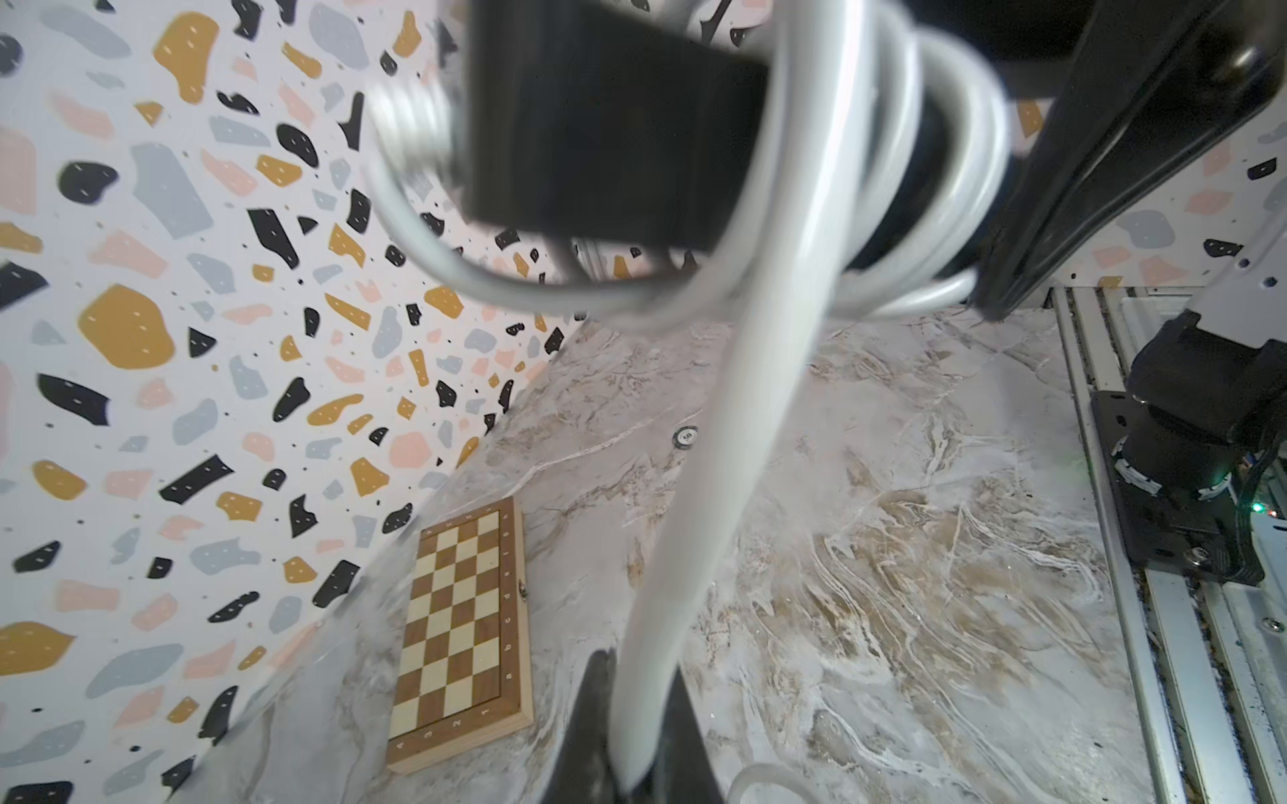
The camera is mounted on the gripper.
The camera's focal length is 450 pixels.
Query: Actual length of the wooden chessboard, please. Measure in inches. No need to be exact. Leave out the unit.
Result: 9
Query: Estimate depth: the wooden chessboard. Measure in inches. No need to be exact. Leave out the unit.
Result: 18
